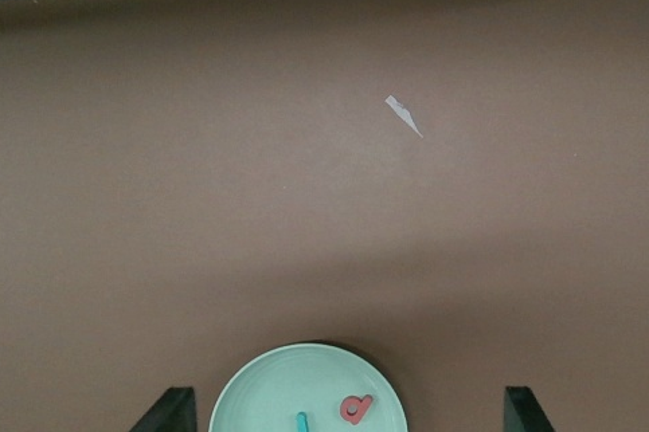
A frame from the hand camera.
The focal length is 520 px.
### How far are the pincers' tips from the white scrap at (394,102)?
41.2 cm

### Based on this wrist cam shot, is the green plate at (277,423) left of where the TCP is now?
Yes

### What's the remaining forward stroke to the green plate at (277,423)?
35.0 cm

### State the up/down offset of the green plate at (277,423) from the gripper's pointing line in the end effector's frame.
Down 19.6 cm

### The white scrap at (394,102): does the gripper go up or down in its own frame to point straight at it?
Up

